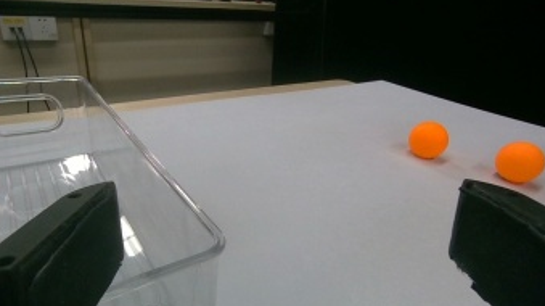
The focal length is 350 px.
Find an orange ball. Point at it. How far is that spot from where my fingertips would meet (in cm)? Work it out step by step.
Where the fingertips would meet: at (280, 195), depth: about 11.4 cm
Orange ball: at (521, 158), depth: about 32.9 cm
Forward = object depth - fingertip depth = 32.9 - 11.4 = 21.5 cm
Right of the fingertips: about 24.8 cm
Down from the fingertips: about -2.1 cm
Distance = sqrt(forward^2 + right^2 + down^2) = sqrt(21.5^2 + 24.8^2 + (-2.1)^2) = 32.9 cm
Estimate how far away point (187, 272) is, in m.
0.12
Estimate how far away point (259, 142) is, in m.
0.39
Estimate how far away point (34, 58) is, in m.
1.29
